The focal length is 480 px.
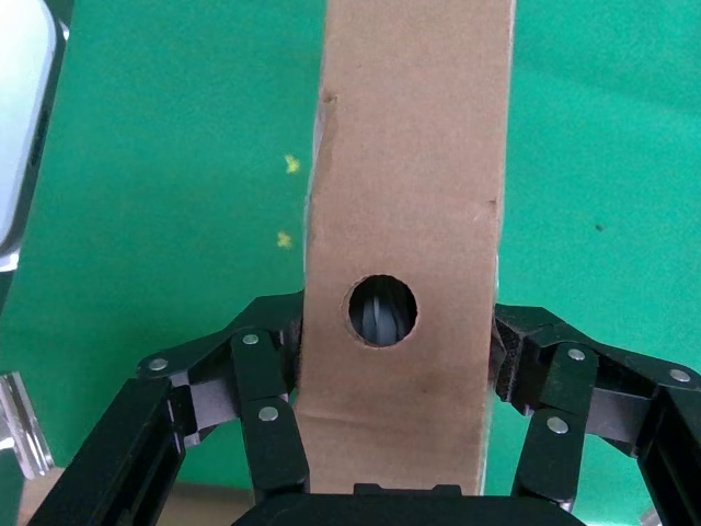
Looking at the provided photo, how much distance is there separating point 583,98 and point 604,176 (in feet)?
0.223

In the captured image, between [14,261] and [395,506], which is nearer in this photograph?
[395,506]

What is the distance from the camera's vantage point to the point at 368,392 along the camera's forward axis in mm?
123

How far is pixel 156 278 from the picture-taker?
36.8 cm

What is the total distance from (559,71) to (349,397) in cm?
37.6

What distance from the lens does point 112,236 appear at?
0.366 metres

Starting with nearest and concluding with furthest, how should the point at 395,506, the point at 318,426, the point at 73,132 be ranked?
the point at 395,506 → the point at 318,426 → the point at 73,132

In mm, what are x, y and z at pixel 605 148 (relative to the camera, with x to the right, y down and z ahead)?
(213, -96, 396)

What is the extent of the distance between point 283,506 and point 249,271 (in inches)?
12.40

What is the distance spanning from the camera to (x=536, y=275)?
0.390 meters

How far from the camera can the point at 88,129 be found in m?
0.366

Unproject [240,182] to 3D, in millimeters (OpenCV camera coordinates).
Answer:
(-86, -63, 375)

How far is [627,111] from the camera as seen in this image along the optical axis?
39.8 centimetres

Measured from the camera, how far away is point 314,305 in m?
0.125

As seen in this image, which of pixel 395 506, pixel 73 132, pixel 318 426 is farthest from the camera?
pixel 73 132

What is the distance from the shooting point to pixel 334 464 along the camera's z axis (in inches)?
4.88

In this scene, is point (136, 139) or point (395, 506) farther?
point (136, 139)

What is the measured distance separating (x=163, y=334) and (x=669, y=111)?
1.495 feet

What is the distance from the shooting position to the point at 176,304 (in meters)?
0.370

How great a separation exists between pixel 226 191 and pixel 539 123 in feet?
0.855

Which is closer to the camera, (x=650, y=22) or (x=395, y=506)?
(x=395, y=506)

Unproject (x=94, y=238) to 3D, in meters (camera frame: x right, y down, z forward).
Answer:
(-0.195, -0.019, 0.365)

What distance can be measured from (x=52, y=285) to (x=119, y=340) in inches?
2.56
